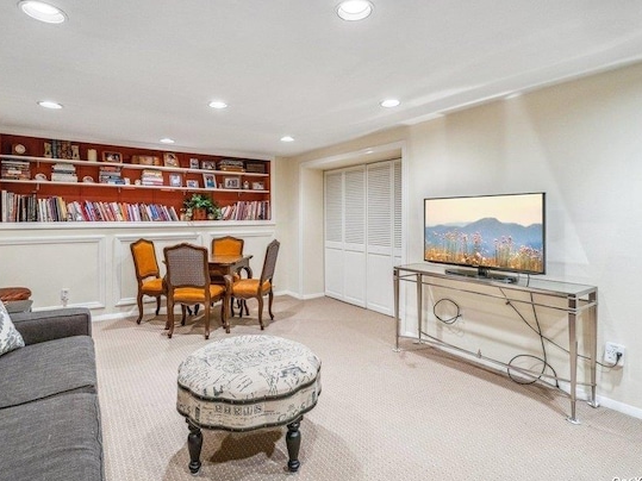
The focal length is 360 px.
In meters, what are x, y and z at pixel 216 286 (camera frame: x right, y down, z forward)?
(-1.18, 0.51, 4.02)

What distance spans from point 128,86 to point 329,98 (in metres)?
1.48

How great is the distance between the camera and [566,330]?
8.56 feet

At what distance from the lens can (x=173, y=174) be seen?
4847mm

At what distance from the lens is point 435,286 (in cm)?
341

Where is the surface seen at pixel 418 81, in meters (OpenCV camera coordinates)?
(0.68, -1.11, 2.51)

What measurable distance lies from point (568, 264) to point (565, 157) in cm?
76

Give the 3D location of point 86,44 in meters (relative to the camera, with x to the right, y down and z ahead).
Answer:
(-1.28, -1.07, 1.90)

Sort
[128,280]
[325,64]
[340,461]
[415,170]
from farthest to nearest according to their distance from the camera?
[128,280], [415,170], [325,64], [340,461]

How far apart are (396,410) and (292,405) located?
96 centimetres

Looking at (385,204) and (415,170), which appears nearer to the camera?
(415,170)

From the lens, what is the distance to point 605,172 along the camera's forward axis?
2.41 m

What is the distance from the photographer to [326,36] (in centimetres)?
185

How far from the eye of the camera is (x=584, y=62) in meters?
2.24

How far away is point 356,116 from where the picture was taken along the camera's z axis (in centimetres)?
337

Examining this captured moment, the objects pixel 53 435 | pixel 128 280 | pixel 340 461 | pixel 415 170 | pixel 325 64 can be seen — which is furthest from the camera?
pixel 128 280

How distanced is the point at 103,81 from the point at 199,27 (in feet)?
3.72

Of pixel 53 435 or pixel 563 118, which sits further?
pixel 563 118

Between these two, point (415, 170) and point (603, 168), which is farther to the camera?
point (415, 170)

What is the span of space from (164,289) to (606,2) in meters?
4.19

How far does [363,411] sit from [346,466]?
54cm

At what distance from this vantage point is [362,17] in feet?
5.50

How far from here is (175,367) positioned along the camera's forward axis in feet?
9.75
